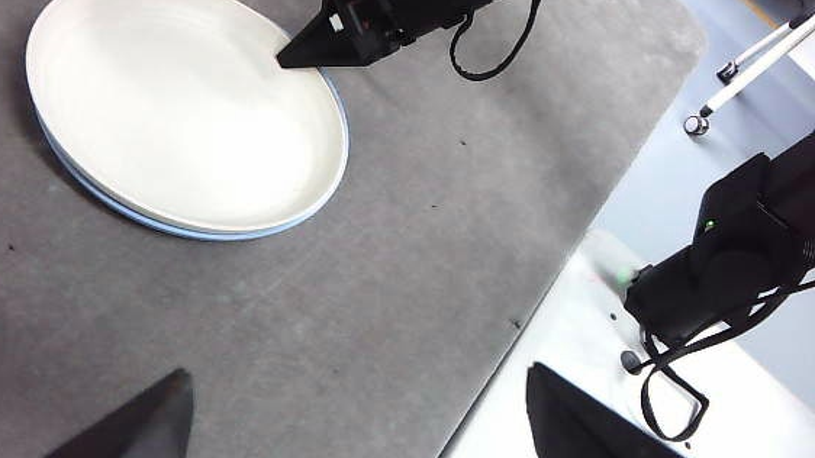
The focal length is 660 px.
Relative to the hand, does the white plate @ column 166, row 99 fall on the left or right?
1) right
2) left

2

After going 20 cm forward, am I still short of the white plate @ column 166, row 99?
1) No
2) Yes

2

